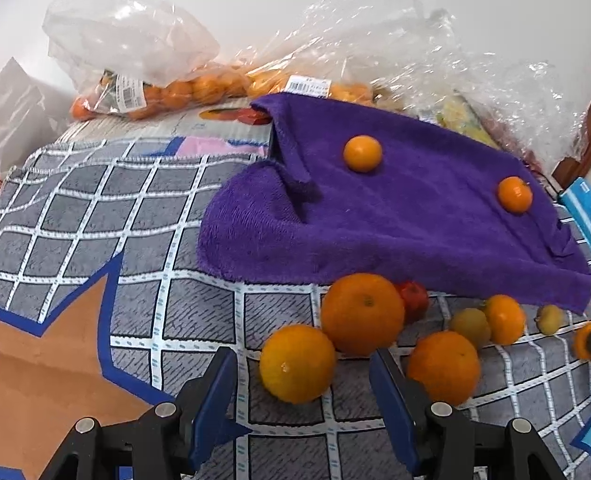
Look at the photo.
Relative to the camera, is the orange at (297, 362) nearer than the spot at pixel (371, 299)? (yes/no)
Yes
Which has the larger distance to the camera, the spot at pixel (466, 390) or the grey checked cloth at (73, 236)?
The grey checked cloth at (73, 236)
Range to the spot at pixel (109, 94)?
24.8 centimetres
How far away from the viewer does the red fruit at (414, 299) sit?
14.7 centimetres
